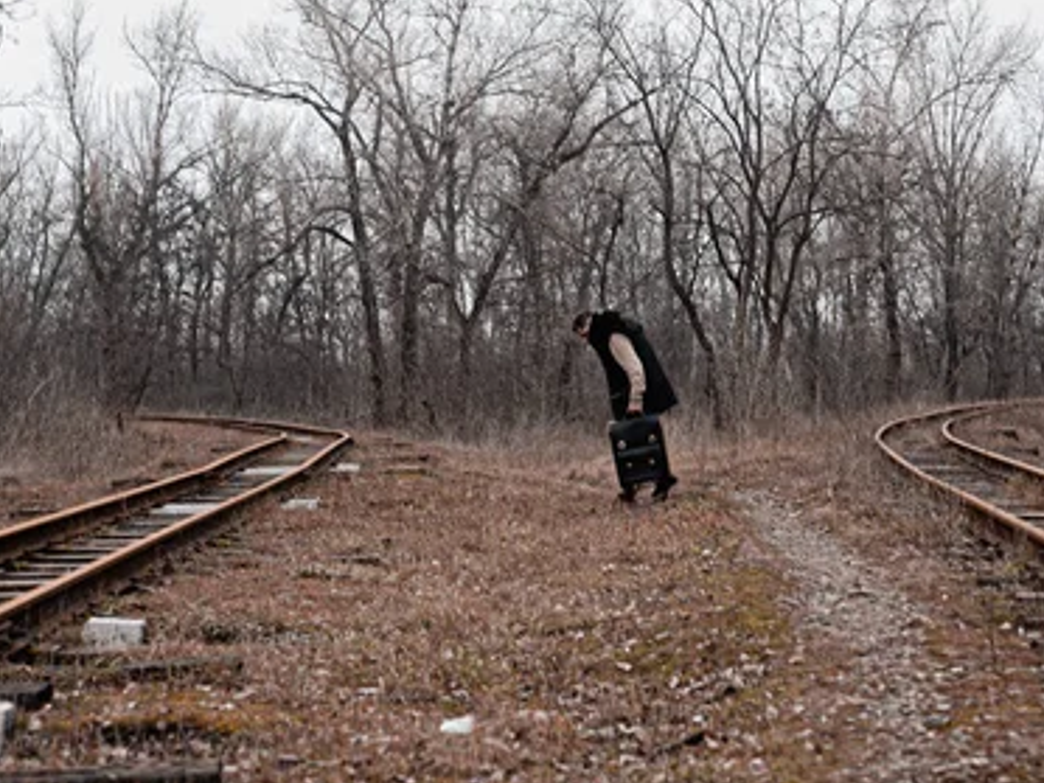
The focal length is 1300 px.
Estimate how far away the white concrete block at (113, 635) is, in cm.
649.4
